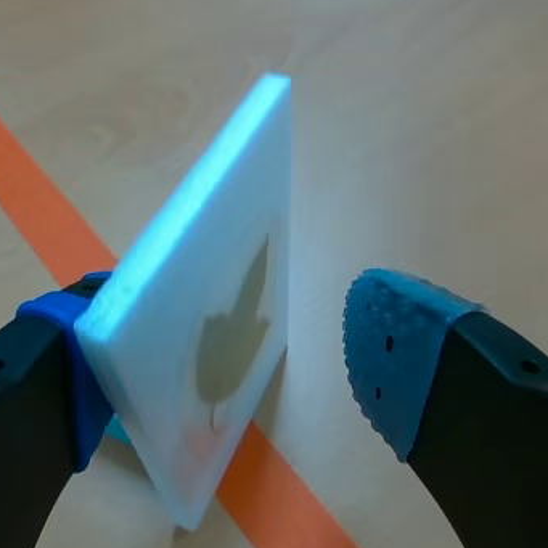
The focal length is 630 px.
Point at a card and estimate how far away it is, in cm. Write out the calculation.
Position in the image: (212, 291)
Opposite edges: (130, 438), (291, 114)
Span in the image = √((291 - 130)² + (438 - 114)²) = 362 px
Actual span ≈ 7.3 cm
Depth = focal length × actual span / span in the image = 630 × 7.3 / 362 = 12.7 cm
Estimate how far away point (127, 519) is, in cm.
15.8
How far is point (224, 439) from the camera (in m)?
0.16
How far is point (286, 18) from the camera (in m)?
0.28
